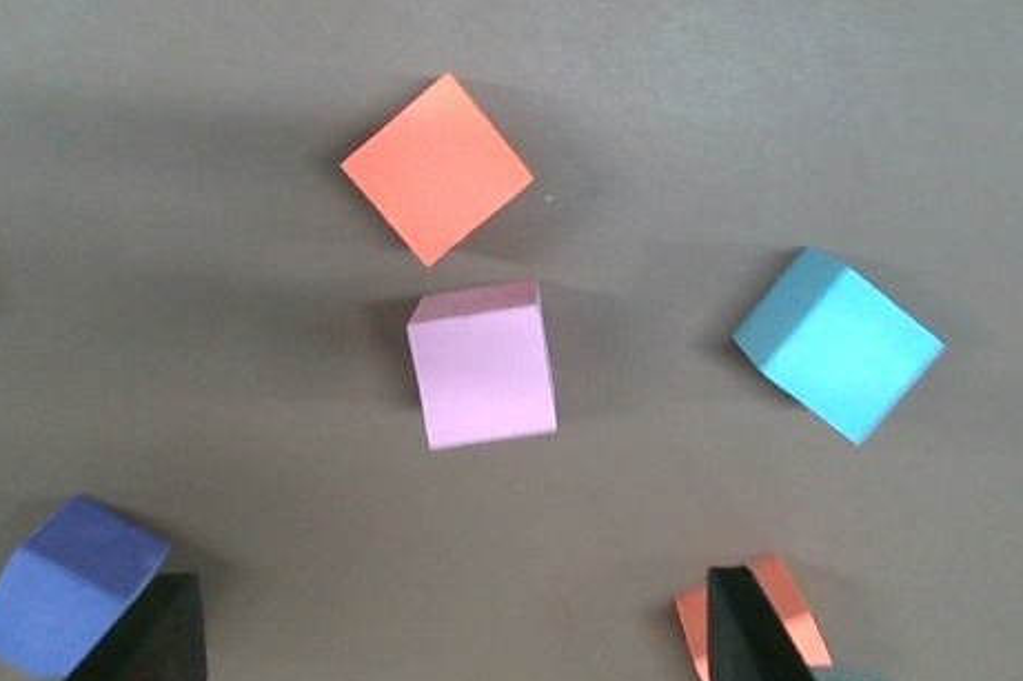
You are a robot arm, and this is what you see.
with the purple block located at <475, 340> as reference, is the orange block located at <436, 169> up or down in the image up
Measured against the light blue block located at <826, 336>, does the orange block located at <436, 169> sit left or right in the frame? left
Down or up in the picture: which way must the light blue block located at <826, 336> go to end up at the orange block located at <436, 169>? up
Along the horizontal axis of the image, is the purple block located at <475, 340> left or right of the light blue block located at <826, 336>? left
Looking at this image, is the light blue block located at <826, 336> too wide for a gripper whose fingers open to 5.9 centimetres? yes
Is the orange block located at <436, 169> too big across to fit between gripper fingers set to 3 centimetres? yes
